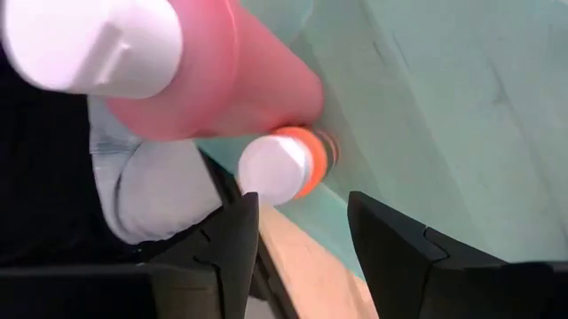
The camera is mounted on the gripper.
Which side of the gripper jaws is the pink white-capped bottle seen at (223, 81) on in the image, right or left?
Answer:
left
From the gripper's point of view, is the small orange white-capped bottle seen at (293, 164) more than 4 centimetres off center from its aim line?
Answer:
Nope
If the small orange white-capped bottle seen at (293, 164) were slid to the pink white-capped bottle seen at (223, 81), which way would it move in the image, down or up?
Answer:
up
